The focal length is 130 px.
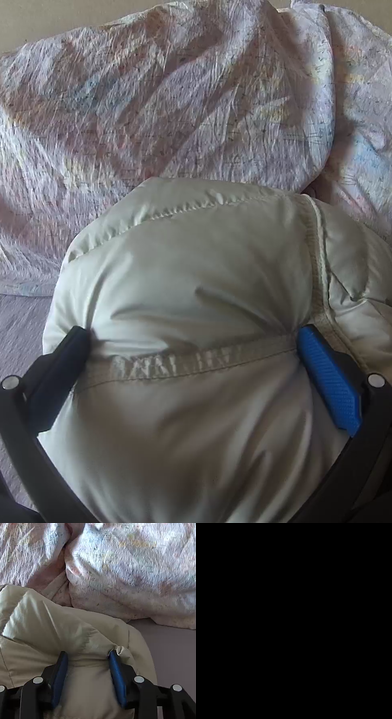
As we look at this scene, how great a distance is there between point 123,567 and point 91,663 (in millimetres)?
124

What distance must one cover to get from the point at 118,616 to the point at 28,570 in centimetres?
16.1

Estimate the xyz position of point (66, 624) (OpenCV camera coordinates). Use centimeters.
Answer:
(-2.6, 0.3, 10.6)

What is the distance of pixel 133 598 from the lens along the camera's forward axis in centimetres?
17.4

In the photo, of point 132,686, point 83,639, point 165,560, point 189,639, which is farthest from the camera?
point 189,639

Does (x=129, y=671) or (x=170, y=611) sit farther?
(x=170, y=611)

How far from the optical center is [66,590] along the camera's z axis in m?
0.210

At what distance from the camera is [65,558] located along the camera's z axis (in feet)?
0.612

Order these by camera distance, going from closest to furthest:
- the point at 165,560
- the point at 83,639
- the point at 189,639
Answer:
the point at 83,639 < the point at 165,560 < the point at 189,639

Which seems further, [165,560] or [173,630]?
[173,630]

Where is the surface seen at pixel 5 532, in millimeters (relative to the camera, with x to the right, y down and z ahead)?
(-166, -167, 155)

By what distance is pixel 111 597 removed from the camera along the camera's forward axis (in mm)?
180

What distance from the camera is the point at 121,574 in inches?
6.54

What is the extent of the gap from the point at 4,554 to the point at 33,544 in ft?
0.215

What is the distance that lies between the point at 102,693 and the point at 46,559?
0.193m

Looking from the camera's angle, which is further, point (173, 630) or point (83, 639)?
point (173, 630)

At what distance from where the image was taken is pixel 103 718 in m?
0.067

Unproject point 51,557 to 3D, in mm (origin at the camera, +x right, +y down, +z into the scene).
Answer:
(-70, -99, 177)

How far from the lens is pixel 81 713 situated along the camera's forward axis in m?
0.066

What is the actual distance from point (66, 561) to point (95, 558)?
5.2cm

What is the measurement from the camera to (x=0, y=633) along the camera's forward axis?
0.100 m

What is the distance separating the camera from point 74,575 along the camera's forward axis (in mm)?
181

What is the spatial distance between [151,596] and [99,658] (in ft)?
0.403
